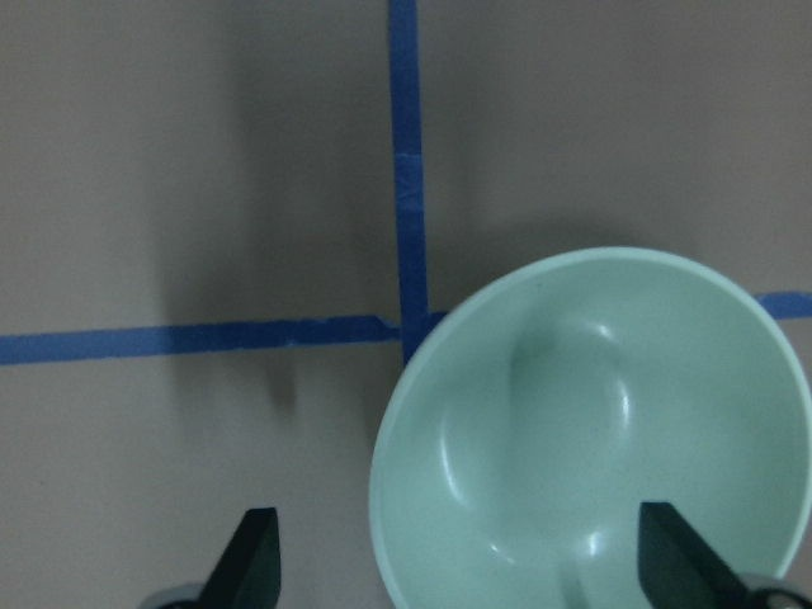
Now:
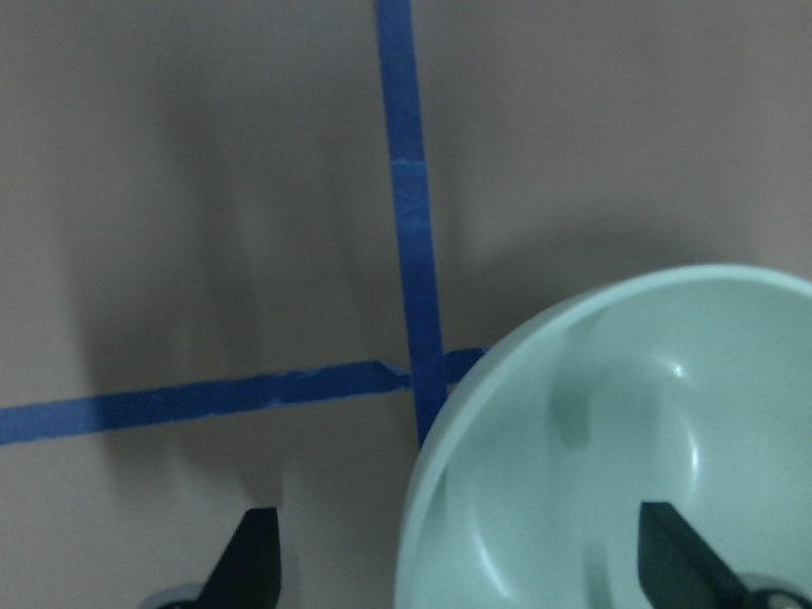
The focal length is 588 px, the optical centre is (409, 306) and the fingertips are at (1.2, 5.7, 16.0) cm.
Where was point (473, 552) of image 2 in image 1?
[443, 477]
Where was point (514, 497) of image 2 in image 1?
[478, 433]
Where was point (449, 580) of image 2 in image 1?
[421, 500]
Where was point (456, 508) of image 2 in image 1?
[429, 440]
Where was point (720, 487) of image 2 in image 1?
[649, 439]
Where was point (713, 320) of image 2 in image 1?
[640, 297]
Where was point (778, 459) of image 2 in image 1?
[698, 420]
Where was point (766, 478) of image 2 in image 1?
[688, 434]
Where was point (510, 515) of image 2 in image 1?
[475, 448]
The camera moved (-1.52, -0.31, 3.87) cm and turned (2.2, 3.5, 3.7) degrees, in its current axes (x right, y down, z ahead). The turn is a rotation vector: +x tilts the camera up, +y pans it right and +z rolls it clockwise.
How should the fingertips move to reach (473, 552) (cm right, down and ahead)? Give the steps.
Match in image 1: (443, 477)
Lens distortion: small
Corrected for the turn = (443, 477) rotated by (-2.2, -3.5, -3.7) degrees = (419, 500)
Disparity in x = 419 − 473 = -54 px
Pixels from centre = 419 − 409 = 10 px
Depth = (focal length × move right − pixels from centre × move ahead) / disparity = (588 × (-1.52) − 10 × 3.87) / (-54) = (-893.76 − 38.7) / (-54) = -932.46 / (-54) = 17.3 cm
Right of the camera = (x − centre x) × depth / focal length = (473 − 409) × 17.3 / 588 = 1.9 cm
Down from the camera = (y − centre y) × depth / focal length = (552 − 306) × 17.3 / 588 = 7.2 cm
Offset = (right, down, depth) − fingertips = (1.9, 7.2, 17.3) − (1.2, 5.7, 16.0) = (0.7, 1.5, 1.3) cm
Is that point where the fingertips would close? maybe
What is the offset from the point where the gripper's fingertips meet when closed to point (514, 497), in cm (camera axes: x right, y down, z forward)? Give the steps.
Match in image 1: (478, 433)
Lens distortion: small
Corrected for the turn = (478, 433) rotated by (-2.2, -3.5, -3.7) degrees = (451, 452)
Disparity in x = 451 − 514 = -63 px
Pixels from centre = 451 − 409 = 42 px
Depth = (focal length × move right − pixels from centre × move ahead) / disparity = (588 × (-1.52) − 42 × 3.87) / (-63) = (-893.76 − 162.54) / (-63) = -1056.3 / (-63) = 16.8 cm
Right of the camera = (x − centre x) × depth / focal length = (514 − 409) × 16.8 / 588 = 3.0 cm
Down from the camera = (y − centre y) × depth / focal length = (497 − 306) × 16.8 / 588 = 5.5 cm
Offset = (right, down, depth) − fingertips = (3.0, 5.5, 16.8) − (1.2, 5.7, 16.0) = (1.8, -0.2, 0.8) cm
Is that point where the fingertips would close? maybe
